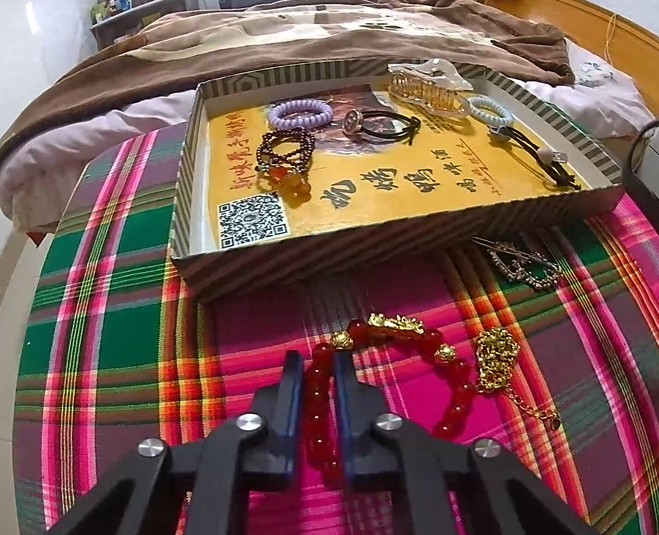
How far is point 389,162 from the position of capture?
20.9cm

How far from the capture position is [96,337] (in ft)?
0.44

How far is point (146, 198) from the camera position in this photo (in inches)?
7.87

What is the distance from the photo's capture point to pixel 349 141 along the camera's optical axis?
0.740 ft

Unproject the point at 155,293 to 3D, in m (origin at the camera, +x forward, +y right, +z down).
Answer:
(0.151, -0.092, 0.013)

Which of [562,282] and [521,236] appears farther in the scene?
[521,236]

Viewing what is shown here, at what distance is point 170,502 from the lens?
54mm

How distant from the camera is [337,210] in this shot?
0.593 ft

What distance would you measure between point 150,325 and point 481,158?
24.8cm

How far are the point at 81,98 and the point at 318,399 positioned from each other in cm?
67.3

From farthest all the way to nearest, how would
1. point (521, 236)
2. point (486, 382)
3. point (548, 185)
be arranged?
point (548, 185) > point (521, 236) > point (486, 382)

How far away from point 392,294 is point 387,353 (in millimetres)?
30

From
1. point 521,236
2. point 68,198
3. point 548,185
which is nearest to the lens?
point 521,236

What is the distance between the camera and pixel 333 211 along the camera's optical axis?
180 millimetres

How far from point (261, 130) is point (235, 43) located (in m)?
0.61

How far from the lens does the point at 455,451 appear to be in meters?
0.07

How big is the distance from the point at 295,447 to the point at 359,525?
5.3 centimetres

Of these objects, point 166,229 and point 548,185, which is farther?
point 548,185

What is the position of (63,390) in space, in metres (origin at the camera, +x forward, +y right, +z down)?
(0.113, -0.137, 0.062)

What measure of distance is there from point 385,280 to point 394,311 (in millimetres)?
17

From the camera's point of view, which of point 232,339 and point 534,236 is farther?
point 534,236

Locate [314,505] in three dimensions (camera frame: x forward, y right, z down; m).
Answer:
(0.093, -0.005, 0.087)

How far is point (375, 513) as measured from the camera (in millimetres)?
91
